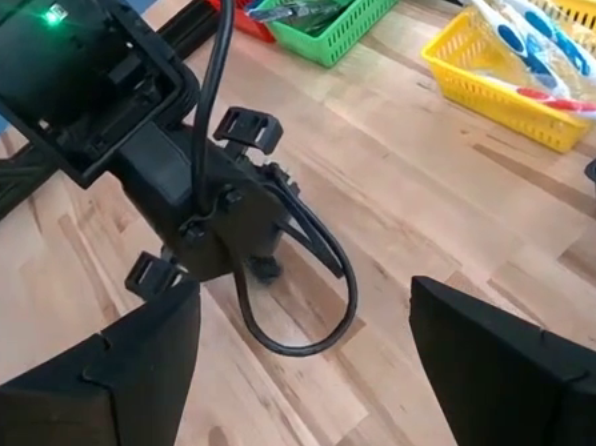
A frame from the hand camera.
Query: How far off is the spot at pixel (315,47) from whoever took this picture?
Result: 18.6 inches
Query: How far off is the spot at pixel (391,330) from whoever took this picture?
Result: 13.6 inches
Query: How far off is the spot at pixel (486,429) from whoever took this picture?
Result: 3.1 inches
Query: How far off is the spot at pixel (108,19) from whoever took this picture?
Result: 8.0 inches
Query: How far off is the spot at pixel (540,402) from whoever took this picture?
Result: 2.6 inches
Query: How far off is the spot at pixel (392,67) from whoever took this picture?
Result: 18.7 inches
